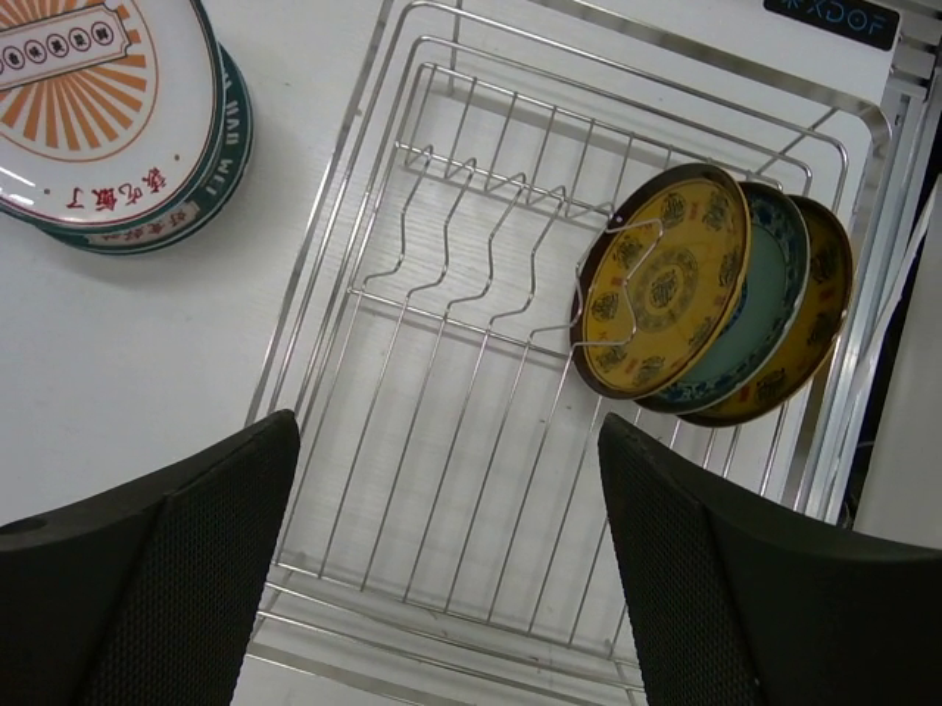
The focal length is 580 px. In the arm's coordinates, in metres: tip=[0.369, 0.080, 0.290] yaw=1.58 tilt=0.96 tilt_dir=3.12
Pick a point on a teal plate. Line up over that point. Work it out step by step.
Teal plate: pixel (776, 278)
Spot straight below the gripper: (443, 410)
Offset right in the image ≈ 0.185 m
Offset up in the image ≈ 0.076 m
Image right, in the arm's axes = (cos(yaw), sin(yaw)) = (cos(1.58), sin(1.58)) = (-0.009, 1.000)
Image up, in the arm's axes = (-sin(yaw), cos(yaw)) = (-1.000, -0.009)
Move = offset right · image right + offset up · image up = 0.185 · (-0.009, 1.000) + 0.076 · (-1.000, -0.009) = (-0.078, 0.184) m
New position = tip + move = (0.369, 0.080) + (-0.078, 0.184) = (0.291, 0.264) m
Length of the move = √((-0.078)² + 0.184²) = 0.200 m
Already lined up (within 0.02 m)? 0.200 ≥ 0.02, so no
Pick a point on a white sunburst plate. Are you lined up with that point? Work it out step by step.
White sunburst plate: pixel (112, 81)
Spot straight below the gripper: (443, 410)
Offset right in the image ≈ -0.207 m
Offset up in the image ≈ 0.201 m
Image right, in the arm's axes = (cos(yaw), sin(yaw)) = (cos(1.58), sin(1.58)) = (-0.009, 1.000)
Image up, in the arm's axes = (-sin(yaw), cos(yaw)) = (-1.000, -0.009)
Move = offset right · image right + offset up · image up = -0.207 · (-0.009, 1.000) + 0.201 · (-1.000, -0.009) = (-0.199, -0.209) m
New position = tip + move = (0.369, 0.080) + (-0.199, -0.209) = (0.170, -0.129) m
Length of the move = √((-0.199)² + (-0.209)²) = 0.289 m
Lined up (within 0.02 m)? 0.289 ≥ 0.02, so no
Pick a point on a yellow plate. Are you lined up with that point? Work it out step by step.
Yellow plate: pixel (685, 287)
Spot straight below the gripper: (443, 410)
Offset right in the image ≈ 0.141 m
Offset up in the image ≈ 0.075 m
Image right, in the arm's axes = (cos(yaw), sin(yaw)) = (cos(1.58), sin(1.58)) = (-0.009, 1.000)
Image up, in the arm's axes = (-sin(yaw), cos(yaw)) = (-1.000, -0.009)
Move = offset right · image right + offset up · image up = 0.141 · (-0.009, 1.000) + 0.075 · (-1.000, -0.009) = (-0.076, 0.140) m
New position = tip + move = (0.369, 0.080) + (-0.076, 0.140) = (0.293, 0.220) m
Length of the move = √((-0.076)² + 0.140²) = 0.159 m
Lined up (within 0.02 m)? 0.159 ≥ 0.02, so no
